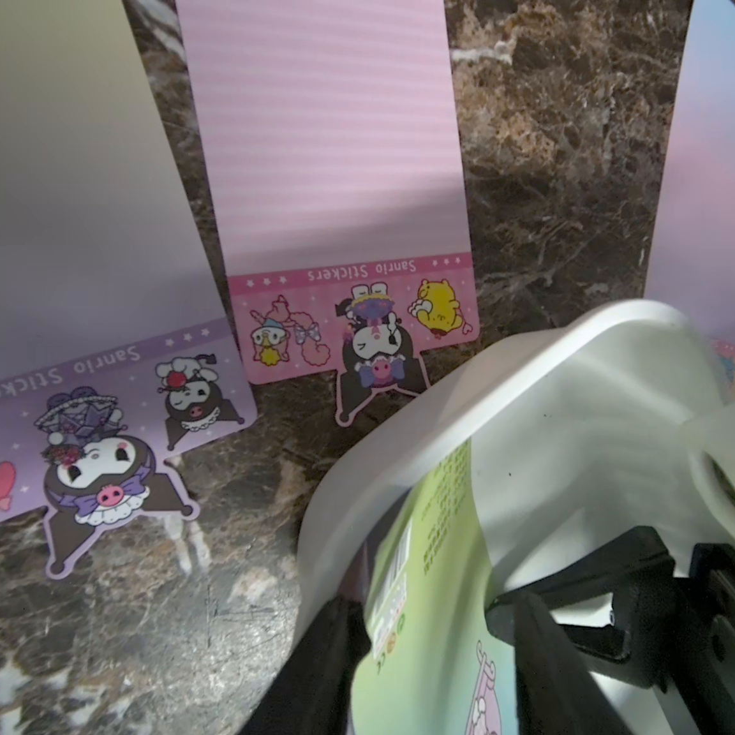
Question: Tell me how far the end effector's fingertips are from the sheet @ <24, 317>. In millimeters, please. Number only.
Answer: 132

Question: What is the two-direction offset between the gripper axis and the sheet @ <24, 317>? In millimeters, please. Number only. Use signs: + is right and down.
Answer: [-112, -46]

